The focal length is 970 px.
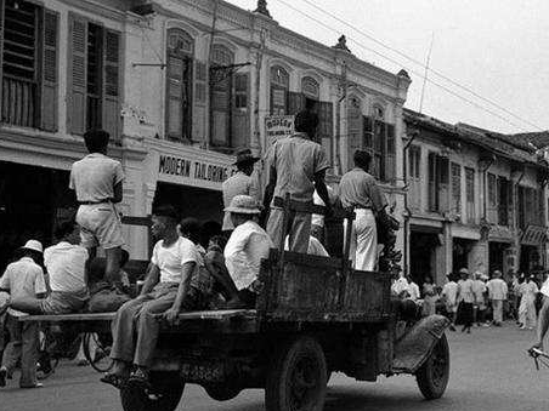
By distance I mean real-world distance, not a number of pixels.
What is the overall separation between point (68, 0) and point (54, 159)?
3124mm

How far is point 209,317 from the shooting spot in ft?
22.6

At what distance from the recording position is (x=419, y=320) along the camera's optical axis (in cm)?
1003

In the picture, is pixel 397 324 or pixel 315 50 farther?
pixel 315 50

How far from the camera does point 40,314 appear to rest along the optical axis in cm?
784

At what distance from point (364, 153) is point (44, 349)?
4706 millimetres

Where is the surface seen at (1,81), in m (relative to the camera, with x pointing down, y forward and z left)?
(-2.19, 17.14, 4.81)

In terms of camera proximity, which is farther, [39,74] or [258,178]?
[39,74]

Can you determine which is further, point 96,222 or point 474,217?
point 474,217

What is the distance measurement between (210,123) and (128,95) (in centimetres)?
318

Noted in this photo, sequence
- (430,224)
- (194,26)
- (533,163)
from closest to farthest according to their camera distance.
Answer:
(194,26) → (430,224) → (533,163)

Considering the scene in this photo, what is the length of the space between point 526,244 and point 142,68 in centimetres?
2757

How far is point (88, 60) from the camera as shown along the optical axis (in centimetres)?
1930

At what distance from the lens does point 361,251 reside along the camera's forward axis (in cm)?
986

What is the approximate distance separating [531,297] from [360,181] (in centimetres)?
2011

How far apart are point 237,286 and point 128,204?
12979 millimetres

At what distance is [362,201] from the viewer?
1001 cm

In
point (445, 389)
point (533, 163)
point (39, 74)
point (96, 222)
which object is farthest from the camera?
point (533, 163)

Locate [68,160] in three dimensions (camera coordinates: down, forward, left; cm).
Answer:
(-85, 1835, 388)

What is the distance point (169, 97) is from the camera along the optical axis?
21285 millimetres

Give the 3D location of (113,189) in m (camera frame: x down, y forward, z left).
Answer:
(-0.14, 8.50, 1.40)

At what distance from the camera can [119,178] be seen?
28.0 ft

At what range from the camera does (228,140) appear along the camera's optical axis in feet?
77.0
